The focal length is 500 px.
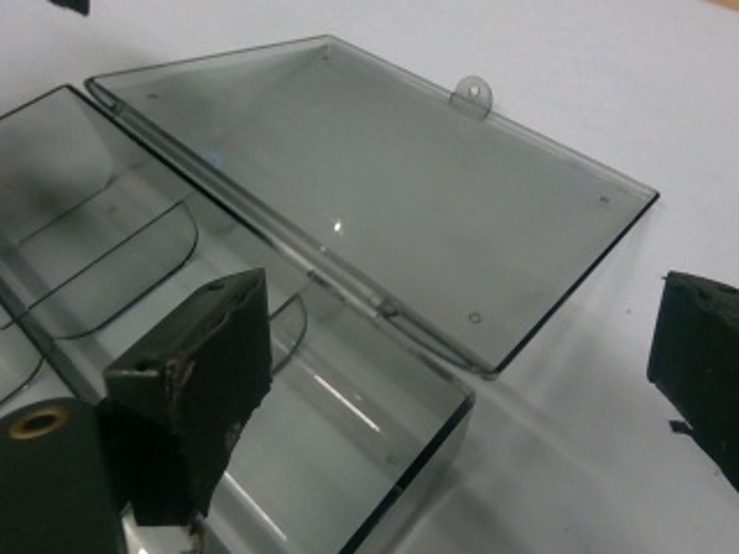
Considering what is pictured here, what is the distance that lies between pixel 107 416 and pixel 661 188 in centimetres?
20.2

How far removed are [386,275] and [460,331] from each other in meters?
0.033

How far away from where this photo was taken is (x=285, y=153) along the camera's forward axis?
0.728 feet

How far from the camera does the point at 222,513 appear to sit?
14.0 cm

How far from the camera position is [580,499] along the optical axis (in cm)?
13.2

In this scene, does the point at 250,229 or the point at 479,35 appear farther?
the point at 479,35

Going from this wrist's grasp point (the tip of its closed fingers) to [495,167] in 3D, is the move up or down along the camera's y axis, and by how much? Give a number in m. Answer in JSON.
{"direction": "up", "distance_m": 0.054}

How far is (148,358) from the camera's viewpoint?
0.067 meters

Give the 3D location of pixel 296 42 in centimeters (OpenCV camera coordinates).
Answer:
(-3.8, -12.5, 27.1)

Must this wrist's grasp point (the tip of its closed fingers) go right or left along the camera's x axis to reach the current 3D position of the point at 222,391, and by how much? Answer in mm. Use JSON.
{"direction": "left", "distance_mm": 40}

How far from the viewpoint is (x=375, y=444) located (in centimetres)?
14.6

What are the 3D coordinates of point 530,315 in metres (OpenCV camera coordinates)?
(0.054, 0.013, 0.165)

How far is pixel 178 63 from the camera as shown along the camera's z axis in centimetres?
26.9

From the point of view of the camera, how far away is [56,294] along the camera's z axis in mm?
161

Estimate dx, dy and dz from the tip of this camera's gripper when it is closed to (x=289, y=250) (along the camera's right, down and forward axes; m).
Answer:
(-0.039, -0.015, 0.022)

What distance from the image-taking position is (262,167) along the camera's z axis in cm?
21.8

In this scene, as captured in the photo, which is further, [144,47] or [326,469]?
[144,47]

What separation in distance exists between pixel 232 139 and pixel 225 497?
153mm

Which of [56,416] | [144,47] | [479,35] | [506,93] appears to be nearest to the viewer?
[56,416]

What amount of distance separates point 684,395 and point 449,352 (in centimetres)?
4.9

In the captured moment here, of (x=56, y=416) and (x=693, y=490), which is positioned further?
(x=693, y=490)

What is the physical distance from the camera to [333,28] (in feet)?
0.905

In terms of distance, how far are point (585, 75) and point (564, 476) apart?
19.0cm

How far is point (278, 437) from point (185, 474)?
85mm

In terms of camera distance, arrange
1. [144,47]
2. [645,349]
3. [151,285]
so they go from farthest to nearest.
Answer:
[144,47], [151,285], [645,349]

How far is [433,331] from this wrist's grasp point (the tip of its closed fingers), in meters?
0.008

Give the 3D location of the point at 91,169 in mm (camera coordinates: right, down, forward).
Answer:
(-113, -44, 214)
